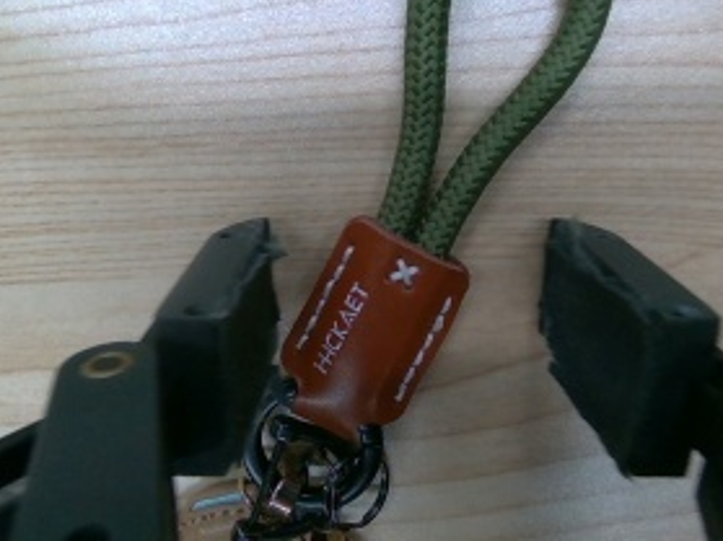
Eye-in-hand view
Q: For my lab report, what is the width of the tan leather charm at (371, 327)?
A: 24mm
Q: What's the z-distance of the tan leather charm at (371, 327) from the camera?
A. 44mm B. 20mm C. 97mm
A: C. 97mm
